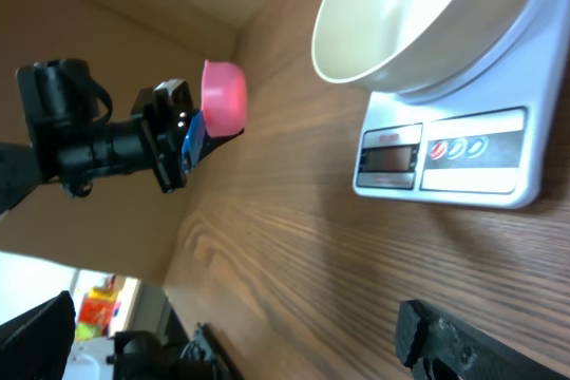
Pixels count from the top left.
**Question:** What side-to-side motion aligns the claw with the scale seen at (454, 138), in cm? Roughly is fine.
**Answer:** 15 centimetres right.

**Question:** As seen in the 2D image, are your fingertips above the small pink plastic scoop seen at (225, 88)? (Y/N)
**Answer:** N.

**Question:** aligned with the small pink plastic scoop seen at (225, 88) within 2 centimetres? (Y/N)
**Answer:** N.

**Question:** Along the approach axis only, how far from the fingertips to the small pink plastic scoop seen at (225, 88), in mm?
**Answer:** 247 millimetres.

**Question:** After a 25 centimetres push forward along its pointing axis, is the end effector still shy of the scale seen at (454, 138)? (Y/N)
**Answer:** N.

